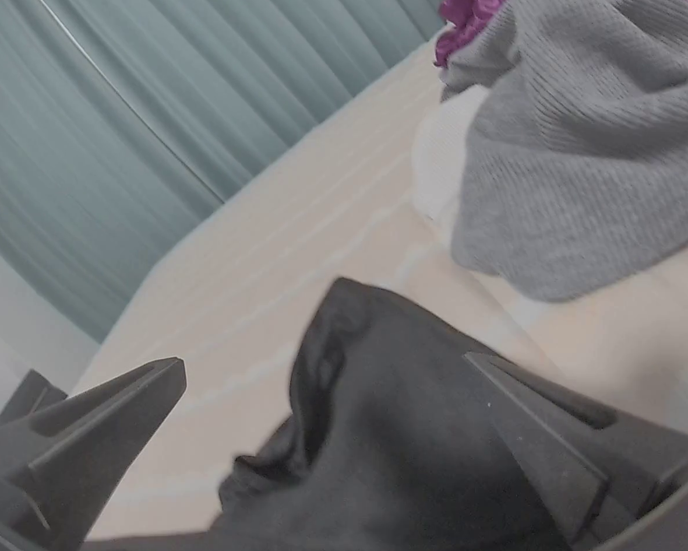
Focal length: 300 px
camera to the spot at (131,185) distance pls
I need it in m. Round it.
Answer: It's 1.25 m away.
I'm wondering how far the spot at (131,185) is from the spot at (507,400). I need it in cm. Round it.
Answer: Approximately 167 cm.
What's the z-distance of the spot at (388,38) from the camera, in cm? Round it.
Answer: Maybe 102 cm.
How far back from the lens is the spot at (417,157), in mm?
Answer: It's roughly 215 mm from the lens.
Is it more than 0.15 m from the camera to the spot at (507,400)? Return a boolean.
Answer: False
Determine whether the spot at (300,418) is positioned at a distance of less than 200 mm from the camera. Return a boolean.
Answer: True
